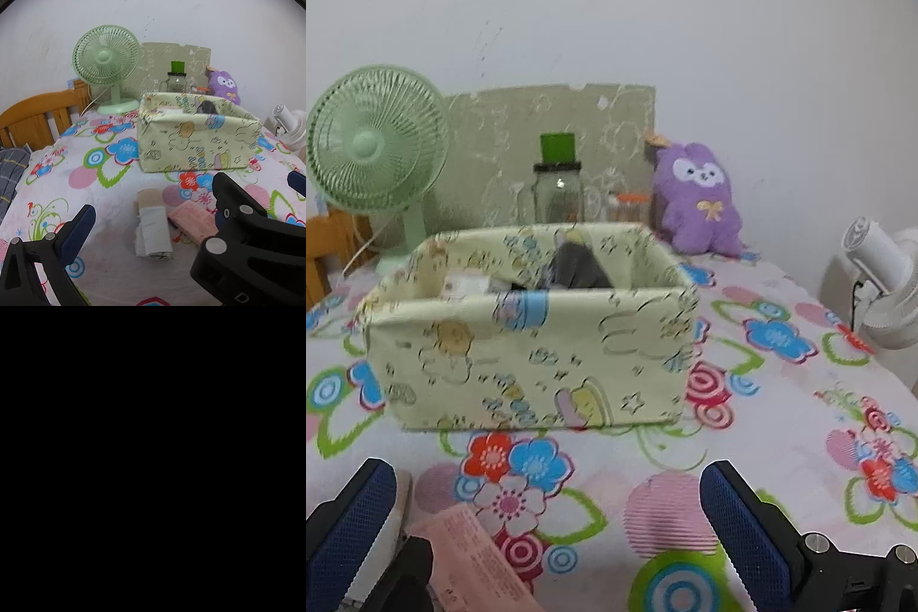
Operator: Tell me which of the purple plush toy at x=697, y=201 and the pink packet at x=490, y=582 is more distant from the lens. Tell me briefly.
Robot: That would be the purple plush toy.
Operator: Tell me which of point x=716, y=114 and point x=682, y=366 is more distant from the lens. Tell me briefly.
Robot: That would be point x=716, y=114.
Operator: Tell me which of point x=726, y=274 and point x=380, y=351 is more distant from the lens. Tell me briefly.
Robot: That would be point x=726, y=274.
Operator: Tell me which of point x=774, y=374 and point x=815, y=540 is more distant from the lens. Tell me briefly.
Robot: That would be point x=774, y=374.
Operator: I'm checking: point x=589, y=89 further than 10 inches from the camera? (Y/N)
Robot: Y
